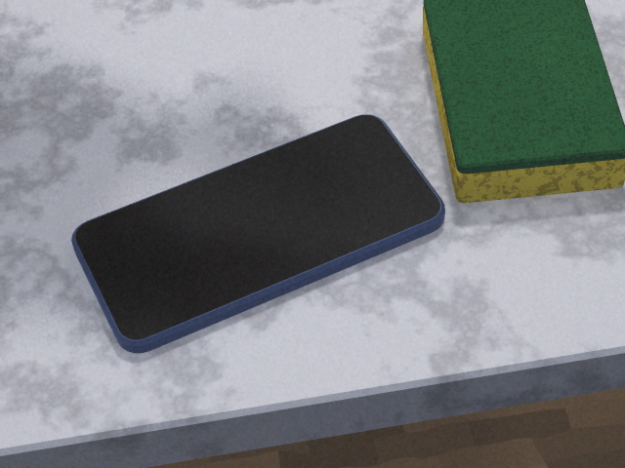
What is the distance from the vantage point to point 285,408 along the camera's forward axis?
1.653ft

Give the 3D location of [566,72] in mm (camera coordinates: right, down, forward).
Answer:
(110, -70, 571)

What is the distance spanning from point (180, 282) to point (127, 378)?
45mm

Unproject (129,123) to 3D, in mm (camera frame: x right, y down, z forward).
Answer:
(-83, -50, 601)

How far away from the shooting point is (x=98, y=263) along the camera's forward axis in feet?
1.773

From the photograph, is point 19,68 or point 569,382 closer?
point 569,382

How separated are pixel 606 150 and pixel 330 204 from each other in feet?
0.379

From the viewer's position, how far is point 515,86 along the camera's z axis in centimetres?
56.7

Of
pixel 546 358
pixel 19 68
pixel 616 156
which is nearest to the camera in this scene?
pixel 546 358

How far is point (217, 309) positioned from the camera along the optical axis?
523 mm

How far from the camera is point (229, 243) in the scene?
54.3 cm

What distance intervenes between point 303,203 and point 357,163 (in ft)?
0.104

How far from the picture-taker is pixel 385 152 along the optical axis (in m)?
0.570

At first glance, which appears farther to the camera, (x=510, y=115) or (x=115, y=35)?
(x=115, y=35)

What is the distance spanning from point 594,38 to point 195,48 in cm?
18.6

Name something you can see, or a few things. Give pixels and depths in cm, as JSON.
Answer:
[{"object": "phone", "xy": [254, 231], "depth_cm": 54.7}]

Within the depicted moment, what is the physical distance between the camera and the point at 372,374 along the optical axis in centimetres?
50.9

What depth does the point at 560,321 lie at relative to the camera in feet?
1.707
